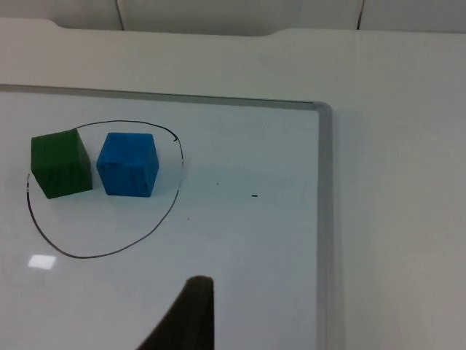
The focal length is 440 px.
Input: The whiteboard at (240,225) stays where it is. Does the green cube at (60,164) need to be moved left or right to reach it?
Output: right
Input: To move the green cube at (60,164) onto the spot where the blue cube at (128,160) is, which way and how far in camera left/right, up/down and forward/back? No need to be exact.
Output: right by 0.07 metres, up by 0.00 metres and back by 0.00 metres
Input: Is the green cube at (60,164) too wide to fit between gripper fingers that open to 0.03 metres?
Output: yes
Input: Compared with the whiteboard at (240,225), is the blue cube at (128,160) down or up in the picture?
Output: up
